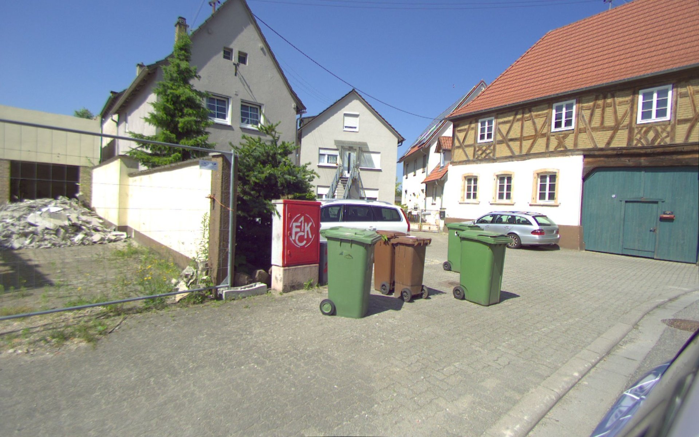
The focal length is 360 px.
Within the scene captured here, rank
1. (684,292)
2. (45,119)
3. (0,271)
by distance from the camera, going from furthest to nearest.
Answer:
(45,119)
(684,292)
(0,271)

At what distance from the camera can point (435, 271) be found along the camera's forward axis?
790 centimetres

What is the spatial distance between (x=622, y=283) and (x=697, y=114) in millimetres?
8474

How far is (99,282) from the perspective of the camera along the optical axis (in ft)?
18.2

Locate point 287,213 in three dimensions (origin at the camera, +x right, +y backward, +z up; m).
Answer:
(-0.87, -5.47, 0.01)

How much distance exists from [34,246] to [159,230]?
305 cm

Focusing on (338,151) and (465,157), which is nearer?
(465,157)

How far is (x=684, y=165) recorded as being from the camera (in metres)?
12.5

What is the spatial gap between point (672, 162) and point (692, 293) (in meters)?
7.54

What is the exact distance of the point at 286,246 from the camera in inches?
215

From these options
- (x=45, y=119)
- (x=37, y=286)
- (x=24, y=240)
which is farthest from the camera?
(x=45, y=119)

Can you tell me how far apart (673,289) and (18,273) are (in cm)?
1240

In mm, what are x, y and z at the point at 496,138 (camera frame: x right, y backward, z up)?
(7658, -18297, 3675)

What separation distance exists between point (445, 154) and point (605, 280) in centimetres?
2171

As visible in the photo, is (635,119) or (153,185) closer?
(153,185)

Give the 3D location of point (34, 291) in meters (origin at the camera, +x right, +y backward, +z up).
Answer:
(-4.23, -4.92, -1.02)

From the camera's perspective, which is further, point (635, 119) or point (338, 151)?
point (338, 151)

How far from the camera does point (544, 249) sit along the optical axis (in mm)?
14321

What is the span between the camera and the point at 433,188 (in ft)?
101

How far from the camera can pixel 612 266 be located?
1015cm

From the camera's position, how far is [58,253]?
25.8ft

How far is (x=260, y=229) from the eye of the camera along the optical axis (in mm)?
5991

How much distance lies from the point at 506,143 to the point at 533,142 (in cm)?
189
